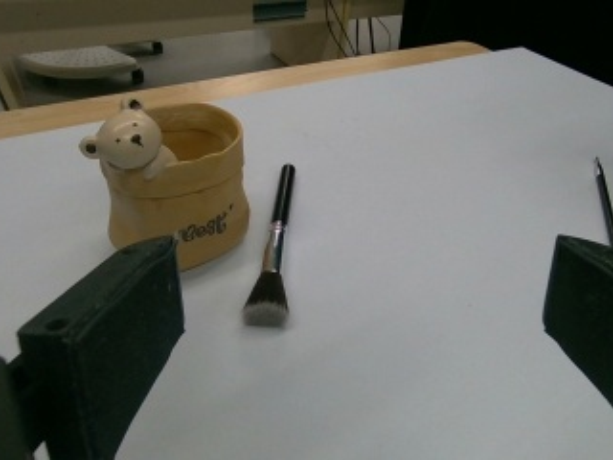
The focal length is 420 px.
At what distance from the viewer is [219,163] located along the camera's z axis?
22.4cm

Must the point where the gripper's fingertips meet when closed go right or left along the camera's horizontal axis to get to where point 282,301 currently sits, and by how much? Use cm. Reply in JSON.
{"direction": "left", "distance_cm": 2.7}

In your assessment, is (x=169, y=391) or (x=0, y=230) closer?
(x=169, y=391)

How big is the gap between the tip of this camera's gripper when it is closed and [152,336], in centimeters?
5.6

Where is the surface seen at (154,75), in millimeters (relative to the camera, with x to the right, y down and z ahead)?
(-676, -686, 1865)

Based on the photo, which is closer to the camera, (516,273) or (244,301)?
(244,301)

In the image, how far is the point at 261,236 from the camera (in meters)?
0.288

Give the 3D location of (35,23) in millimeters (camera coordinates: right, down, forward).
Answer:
(-759, -577, 1182)

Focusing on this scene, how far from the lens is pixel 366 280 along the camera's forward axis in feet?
0.865

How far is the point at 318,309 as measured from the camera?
0.245 metres

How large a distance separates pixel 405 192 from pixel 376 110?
0.144 meters

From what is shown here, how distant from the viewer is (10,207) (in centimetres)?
29.5

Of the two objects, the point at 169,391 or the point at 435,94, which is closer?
the point at 169,391

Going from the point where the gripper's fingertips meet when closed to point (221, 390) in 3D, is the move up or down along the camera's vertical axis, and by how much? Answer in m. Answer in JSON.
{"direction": "down", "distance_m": 0.071}

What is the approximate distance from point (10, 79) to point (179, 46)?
0.991 m

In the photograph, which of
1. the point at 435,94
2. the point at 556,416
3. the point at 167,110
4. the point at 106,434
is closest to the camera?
the point at 106,434

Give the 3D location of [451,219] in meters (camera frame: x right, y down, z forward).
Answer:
(0.110, -0.008, 0.314)

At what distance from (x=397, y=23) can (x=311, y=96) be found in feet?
5.648

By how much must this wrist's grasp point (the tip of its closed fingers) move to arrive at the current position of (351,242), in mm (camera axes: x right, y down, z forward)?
(18, 1, 175)

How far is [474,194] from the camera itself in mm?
339

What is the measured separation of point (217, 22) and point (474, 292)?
1.434 m

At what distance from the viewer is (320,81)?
52.9 cm

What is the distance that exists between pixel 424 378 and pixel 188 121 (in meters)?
0.204

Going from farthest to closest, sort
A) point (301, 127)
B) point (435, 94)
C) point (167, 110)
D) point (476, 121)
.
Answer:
point (435, 94)
point (476, 121)
point (301, 127)
point (167, 110)

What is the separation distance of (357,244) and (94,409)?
0.236 meters

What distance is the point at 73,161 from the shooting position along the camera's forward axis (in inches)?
13.35

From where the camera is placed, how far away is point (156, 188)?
21.2cm
